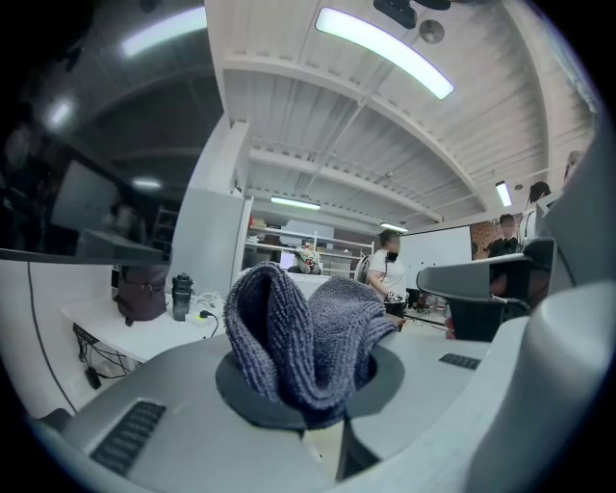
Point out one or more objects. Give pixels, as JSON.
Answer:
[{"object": "cloth", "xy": [303, 338]}]

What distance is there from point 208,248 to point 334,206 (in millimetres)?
4023

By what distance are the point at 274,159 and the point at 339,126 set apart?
3.935ft

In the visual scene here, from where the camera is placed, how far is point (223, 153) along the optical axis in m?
1.50

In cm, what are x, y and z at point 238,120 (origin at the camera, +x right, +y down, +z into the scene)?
(-95.8, -177.2, 158.3)

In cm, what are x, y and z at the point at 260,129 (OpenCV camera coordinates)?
(-67.5, -173.2, 178.7)

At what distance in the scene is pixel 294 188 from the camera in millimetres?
3551

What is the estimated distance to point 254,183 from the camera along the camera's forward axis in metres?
3.41

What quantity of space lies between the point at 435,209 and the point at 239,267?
5.14m

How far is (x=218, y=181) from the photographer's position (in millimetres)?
1456

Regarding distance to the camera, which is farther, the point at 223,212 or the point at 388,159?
the point at 388,159

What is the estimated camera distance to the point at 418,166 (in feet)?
6.72

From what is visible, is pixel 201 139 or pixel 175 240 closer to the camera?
pixel 201 139

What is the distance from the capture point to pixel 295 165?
2.40 meters

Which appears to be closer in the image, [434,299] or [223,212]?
[223,212]

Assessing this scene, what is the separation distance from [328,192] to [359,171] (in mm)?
1075

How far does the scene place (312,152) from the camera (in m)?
2.26

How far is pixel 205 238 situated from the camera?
2.862ft
